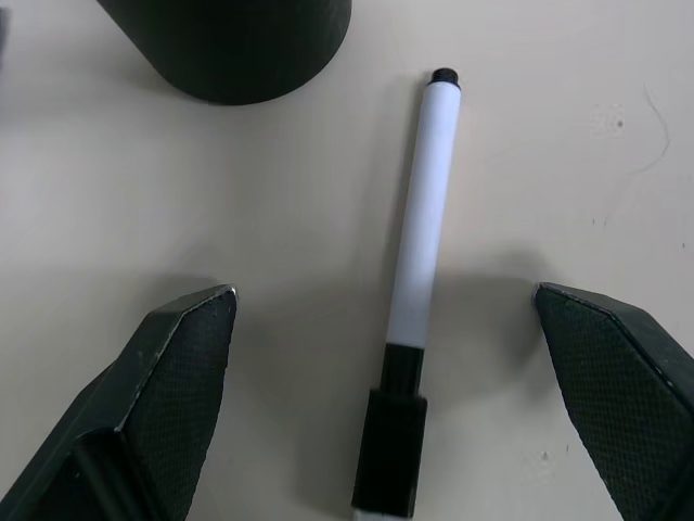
3D dist pixel (619, 162) to pixel (534, 370): 5.9 cm.
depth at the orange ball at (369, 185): Orange ball not found.
pixel (322, 200) depth: 11.1 cm.
white marker pixel: (414, 272)
